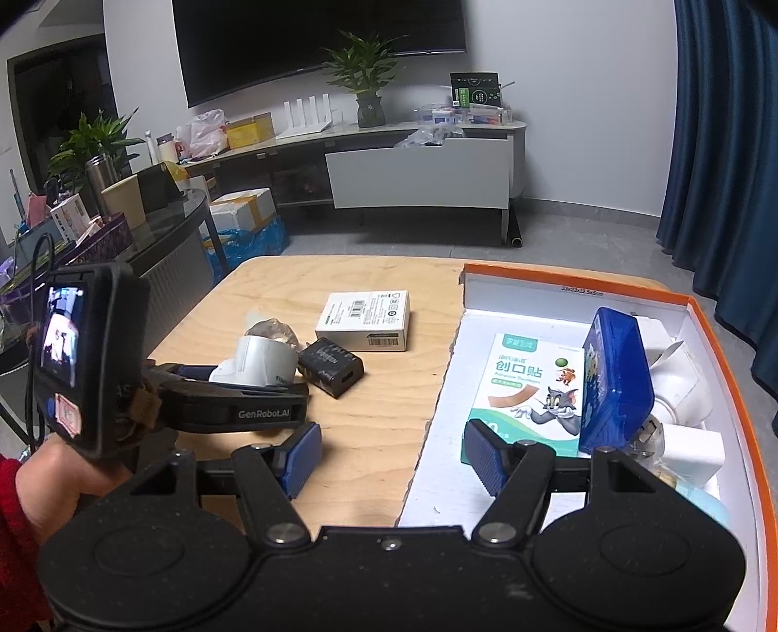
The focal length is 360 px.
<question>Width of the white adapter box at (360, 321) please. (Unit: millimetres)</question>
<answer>78</answer>
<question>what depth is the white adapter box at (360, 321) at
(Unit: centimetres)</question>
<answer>30.5</answer>
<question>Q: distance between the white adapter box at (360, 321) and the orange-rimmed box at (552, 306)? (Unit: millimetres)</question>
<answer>173</answer>
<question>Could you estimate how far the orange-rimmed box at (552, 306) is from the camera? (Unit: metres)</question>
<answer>0.307</answer>
